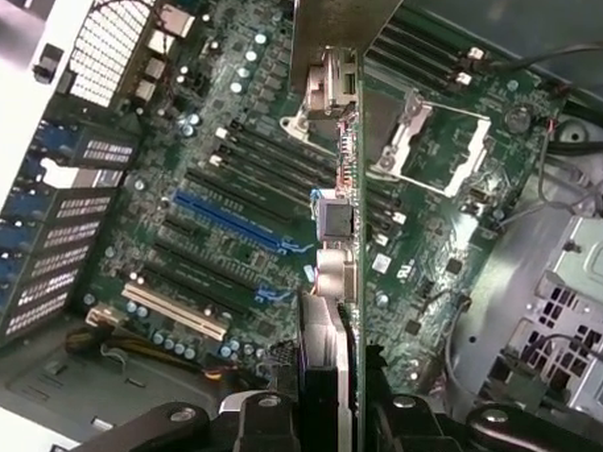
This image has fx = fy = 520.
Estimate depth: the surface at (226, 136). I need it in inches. The estimated depth of the surface at (226, 136) from the camera is 15.2 inches.
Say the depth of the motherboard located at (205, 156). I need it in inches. From the lens, the motherboard located at (205, 156) is about 15.9 inches away.
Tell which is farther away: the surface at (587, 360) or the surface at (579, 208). Between the surface at (587, 360) and the surface at (579, 208), the object deeper in the scene is the surface at (579, 208).
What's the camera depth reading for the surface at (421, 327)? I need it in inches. In this image, the depth of the surface at (421, 327) is roughly 16.4 inches.
